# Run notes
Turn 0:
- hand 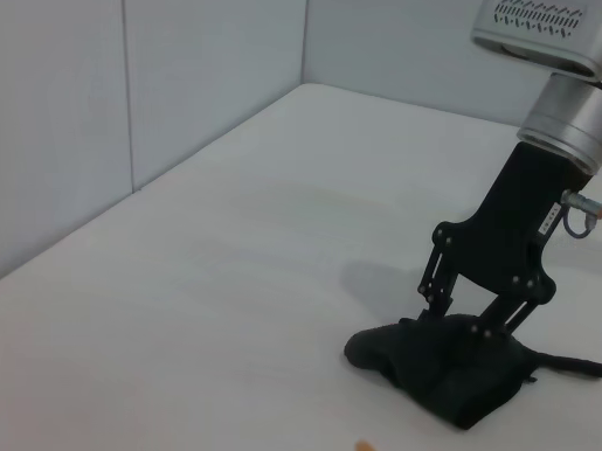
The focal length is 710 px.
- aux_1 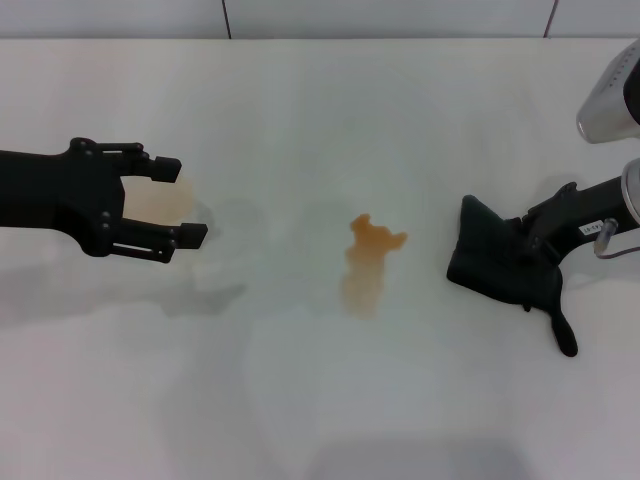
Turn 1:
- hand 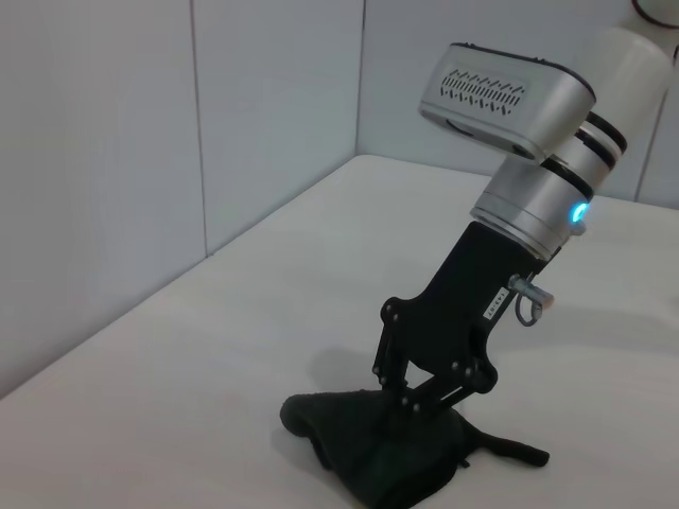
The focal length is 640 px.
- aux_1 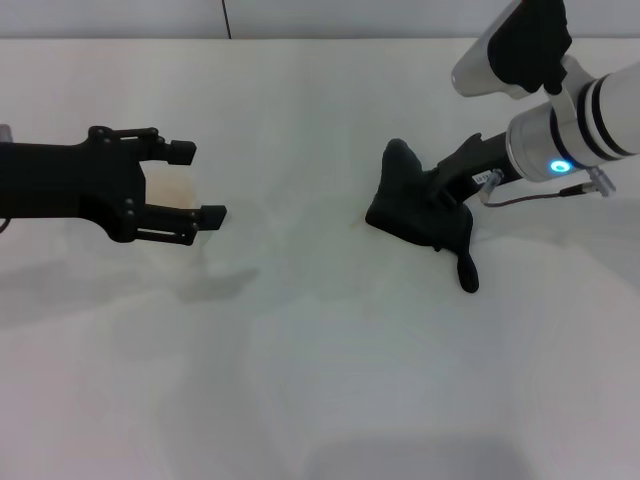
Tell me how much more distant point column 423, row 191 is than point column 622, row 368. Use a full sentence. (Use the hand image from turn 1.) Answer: Depth-wise, point column 423, row 191 exceeds point column 622, row 368 by 32.5 centimeters.
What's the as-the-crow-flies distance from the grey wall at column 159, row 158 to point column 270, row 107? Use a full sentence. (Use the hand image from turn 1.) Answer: The vector from the grey wall at column 159, row 158 to point column 270, row 107 has a length of 18.6 centimeters.
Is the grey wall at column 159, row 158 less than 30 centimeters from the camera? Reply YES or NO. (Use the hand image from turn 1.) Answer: NO
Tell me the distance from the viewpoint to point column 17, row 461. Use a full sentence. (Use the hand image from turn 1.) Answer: Point column 17, row 461 appears at a camera distance of 41.8 centimeters.
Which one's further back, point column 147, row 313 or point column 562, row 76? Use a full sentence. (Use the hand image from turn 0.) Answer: For point column 147, row 313 versus point column 562, row 76, the deeper object is point column 147, row 313.
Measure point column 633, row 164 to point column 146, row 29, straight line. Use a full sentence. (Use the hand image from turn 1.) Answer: Measured in 3D, the distance from point column 633, row 164 to point column 146, row 29 is 62.4 centimeters.
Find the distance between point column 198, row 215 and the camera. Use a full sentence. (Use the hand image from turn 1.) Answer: Point column 198, row 215 has a depth from the camera of 63.8 centimeters.
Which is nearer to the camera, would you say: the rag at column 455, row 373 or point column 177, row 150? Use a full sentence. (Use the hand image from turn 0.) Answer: Comparing the rag at column 455, row 373 with point column 177, row 150, the nearer to the camera is the rag at column 455, row 373.
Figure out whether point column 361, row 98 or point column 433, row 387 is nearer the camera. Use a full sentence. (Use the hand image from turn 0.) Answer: Of point column 433, row 387 and point column 361, row 98, nearest the camera position is point column 433, row 387.
